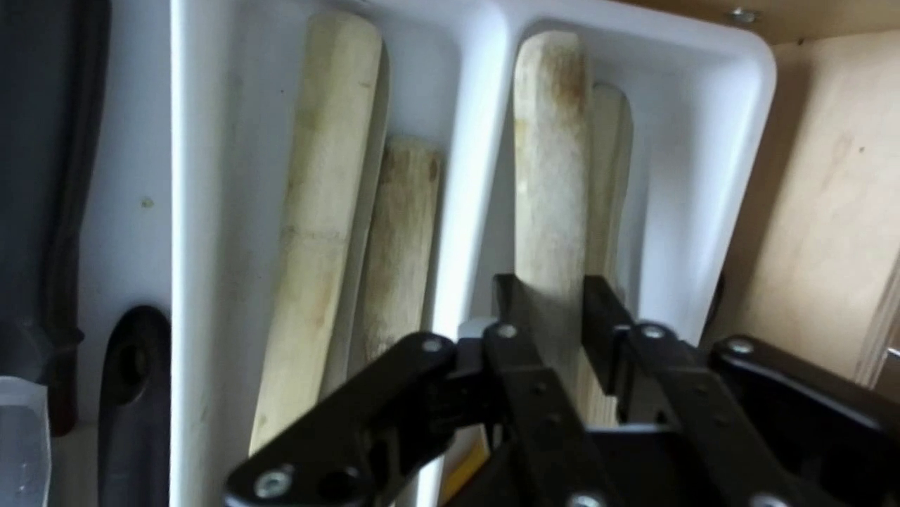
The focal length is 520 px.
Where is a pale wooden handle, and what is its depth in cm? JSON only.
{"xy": [342, 58], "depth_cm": 16.9}
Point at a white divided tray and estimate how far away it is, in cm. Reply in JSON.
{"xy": [692, 67], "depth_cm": 18.7}
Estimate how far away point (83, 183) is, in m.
0.167
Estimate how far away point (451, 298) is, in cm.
18.9
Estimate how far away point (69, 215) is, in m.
0.165
